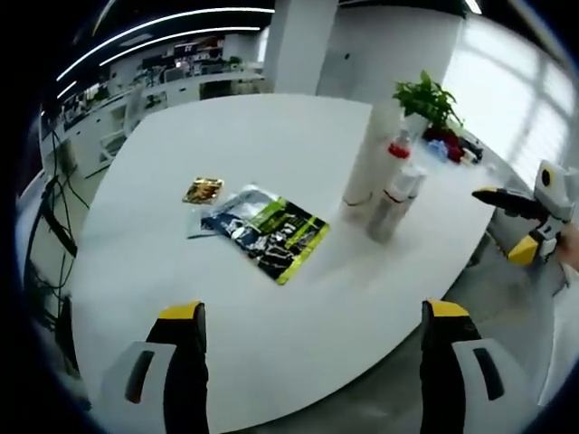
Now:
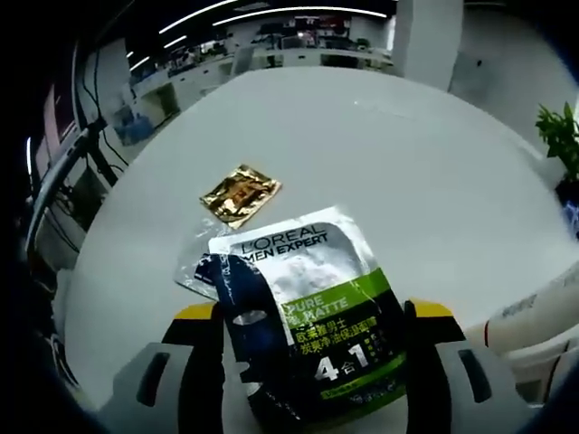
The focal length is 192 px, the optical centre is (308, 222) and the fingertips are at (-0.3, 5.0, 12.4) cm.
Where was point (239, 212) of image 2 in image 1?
[209, 198]
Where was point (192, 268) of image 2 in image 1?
[198, 227]
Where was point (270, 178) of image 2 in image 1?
[216, 179]
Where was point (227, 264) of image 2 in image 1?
[217, 218]
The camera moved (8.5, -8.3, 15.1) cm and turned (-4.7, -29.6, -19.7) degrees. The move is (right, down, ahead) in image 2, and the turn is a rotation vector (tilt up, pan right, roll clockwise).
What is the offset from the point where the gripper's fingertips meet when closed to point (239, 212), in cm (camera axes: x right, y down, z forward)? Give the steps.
Match in image 1: (209, 198)
Lens distortion: too large to triangulate
Depth ≈ 16.6 cm
Right of the camera ≈ -6.3 cm
Down from the camera ≈ -0.9 cm
Offset = (right, down, depth) − fingertips = (-6.3, -0.9, 16.6) − (-0.3, 5.0, 12.4) = (-6.0, -5.9, 4.2) cm
Between the fingers? no
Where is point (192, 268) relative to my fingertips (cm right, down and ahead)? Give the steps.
Match in image 1: (198, 227)
Lens distortion: noticeable, but triangulation still works here
Corrected for the turn = (198, 227) rotated by (4.7, 29.6, 19.7) degrees = (312, 195)
Shift in x = 312 − 192 = 120 px
Pixels from centre = 312 − 308 = 4 px
Depth = (focal length × move right − pixels from centre × move ahead) ÷ shift = (192 × 8.5 − 4 × 15.1) ÷ 120 = (1632 − 60.4) ÷ 120 = 1571.6 ÷ 120 = 13.1 cm
Right of the camera ≈ -9.4 cm
Down from the camera ≈ 3.6 cm
Offset = (right, down, depth) − fingertips = (-9.4, 3.6, 13.1) − (-0.3, 5.0, 12.4) = (-9.1, -1.4, 0.7) cm
Between the fingers? no
